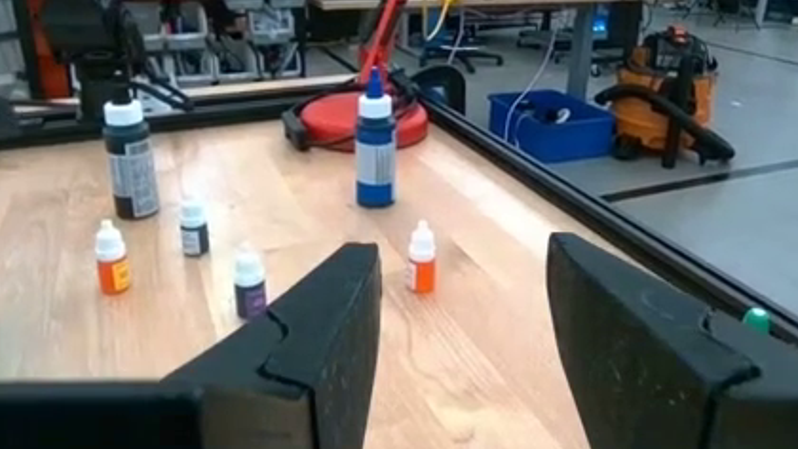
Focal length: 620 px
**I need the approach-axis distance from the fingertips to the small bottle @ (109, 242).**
25.8 cm

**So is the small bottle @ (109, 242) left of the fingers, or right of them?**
left

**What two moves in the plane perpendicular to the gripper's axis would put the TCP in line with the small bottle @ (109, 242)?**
20.5 cm left, 14.2 cm down

